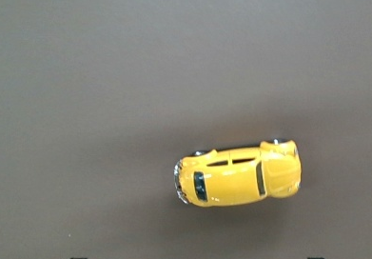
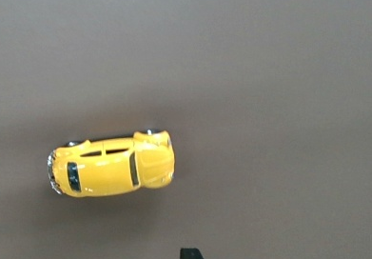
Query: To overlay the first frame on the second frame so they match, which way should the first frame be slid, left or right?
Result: left
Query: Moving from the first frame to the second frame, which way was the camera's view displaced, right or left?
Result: right
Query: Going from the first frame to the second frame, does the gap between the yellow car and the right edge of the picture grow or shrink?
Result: grow
